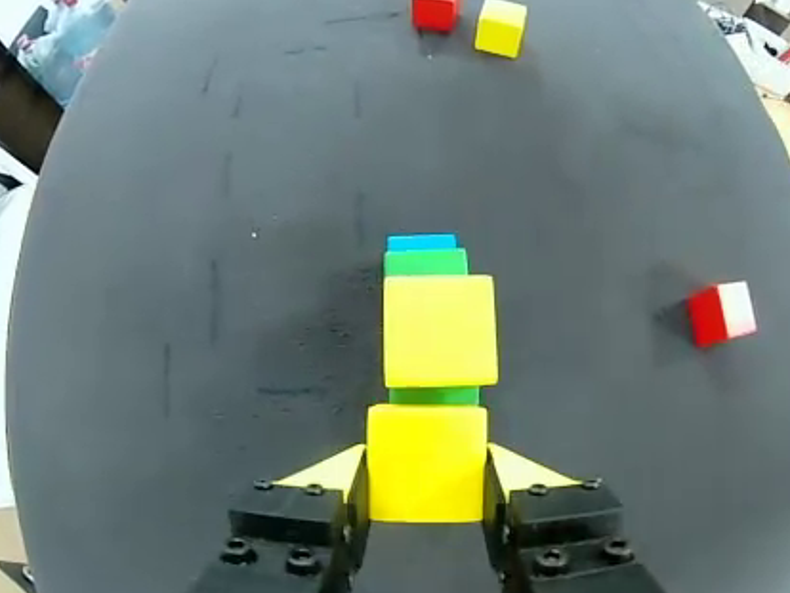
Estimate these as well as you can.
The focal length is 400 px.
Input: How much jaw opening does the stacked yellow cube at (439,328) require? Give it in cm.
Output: 3.0 cm.
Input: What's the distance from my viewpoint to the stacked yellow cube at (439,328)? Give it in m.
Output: 0.108 m.
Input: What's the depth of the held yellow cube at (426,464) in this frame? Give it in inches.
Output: 4.0 in.
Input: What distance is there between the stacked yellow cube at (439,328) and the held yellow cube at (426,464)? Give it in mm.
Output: 37 mm.
